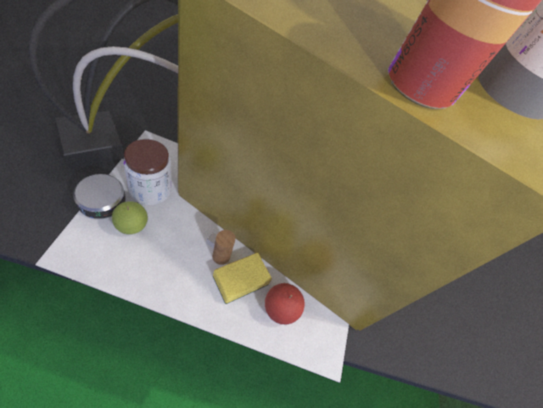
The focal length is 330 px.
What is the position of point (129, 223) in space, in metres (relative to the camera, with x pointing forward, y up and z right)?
(0.580, -0.035, -0.248)

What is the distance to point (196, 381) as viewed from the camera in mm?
1250

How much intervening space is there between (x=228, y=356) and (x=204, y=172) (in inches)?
39.32

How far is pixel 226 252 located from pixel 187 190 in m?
0.157

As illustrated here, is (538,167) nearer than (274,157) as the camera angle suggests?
Yes

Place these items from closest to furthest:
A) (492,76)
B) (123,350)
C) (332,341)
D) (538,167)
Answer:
(538,167), (492,76), (332,341), (123,350)

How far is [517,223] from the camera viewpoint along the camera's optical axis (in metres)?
0.315

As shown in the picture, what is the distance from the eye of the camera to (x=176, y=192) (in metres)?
0.693

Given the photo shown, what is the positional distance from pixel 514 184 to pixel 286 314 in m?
0.374

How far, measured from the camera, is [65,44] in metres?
0.862

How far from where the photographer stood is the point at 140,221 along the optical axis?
0.591 m

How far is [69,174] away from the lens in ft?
2.166

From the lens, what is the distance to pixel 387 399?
137.1cm

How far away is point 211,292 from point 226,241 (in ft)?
0.330

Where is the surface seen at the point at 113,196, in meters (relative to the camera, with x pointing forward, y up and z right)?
(0.615, 0.013, -0.293)

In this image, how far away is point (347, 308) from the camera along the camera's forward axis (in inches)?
23.21

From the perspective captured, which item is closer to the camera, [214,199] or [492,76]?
[492,76]

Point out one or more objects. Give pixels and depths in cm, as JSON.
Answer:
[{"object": "jar", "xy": [148, 171], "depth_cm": 57.6}, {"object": "can", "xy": [98, 195], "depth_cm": 60.9}, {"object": "sponge", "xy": [241, 278], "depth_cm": 59.1}, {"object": "cylinder", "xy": [223, 246], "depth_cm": 56.7}]
